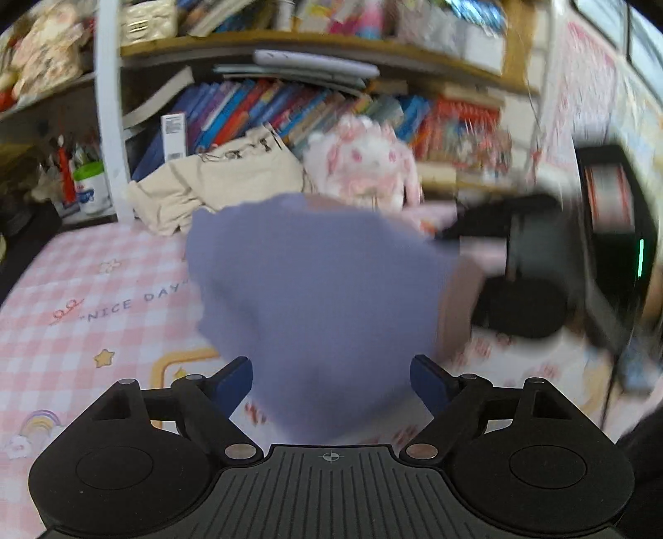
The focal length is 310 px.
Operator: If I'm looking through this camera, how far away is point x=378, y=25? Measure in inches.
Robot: Roughly 16.9 inches from the viewpoint.
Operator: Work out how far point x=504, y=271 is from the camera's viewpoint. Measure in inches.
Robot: Roughly 6.5 inches.
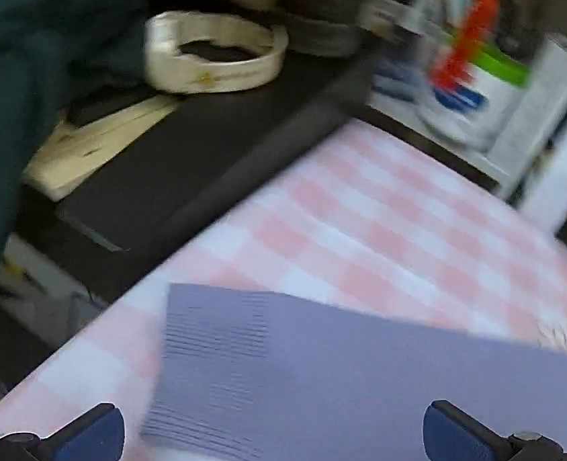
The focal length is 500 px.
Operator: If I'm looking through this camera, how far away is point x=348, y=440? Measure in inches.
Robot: Roughly 7.3 inches from the viewpoint.
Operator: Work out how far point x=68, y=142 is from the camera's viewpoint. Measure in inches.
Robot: Roughly 9.6 inches.
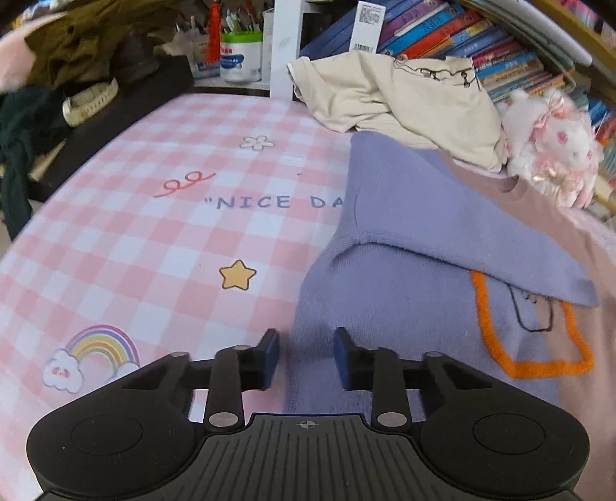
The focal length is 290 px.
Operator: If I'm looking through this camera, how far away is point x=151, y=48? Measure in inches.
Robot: Roughly 12.5 inches from the viewpoint.
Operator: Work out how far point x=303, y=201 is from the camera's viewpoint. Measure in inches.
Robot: Roughly 10.0 inches.
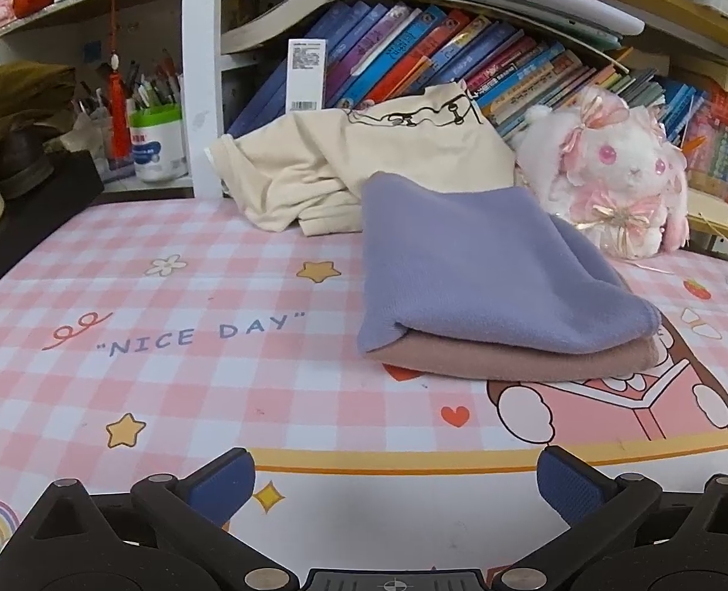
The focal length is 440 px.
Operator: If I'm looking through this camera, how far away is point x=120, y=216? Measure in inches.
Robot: Roughly 18.5 inches from the viewpoint.
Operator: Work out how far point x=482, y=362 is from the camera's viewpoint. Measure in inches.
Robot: Roughly 9.8 inches.
